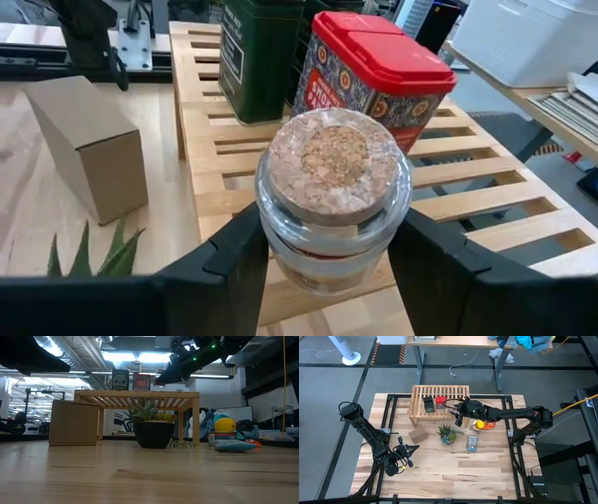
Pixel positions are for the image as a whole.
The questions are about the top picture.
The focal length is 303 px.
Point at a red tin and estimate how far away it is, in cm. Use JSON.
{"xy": [374, 79], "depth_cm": 11.8}
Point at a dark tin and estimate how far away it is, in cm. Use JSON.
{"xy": [257, 56], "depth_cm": 16.9}
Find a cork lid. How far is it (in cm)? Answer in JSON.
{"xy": [333, 158], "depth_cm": 7.2}
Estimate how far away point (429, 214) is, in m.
0.183
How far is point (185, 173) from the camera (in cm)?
38.1
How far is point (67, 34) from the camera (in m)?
0.420
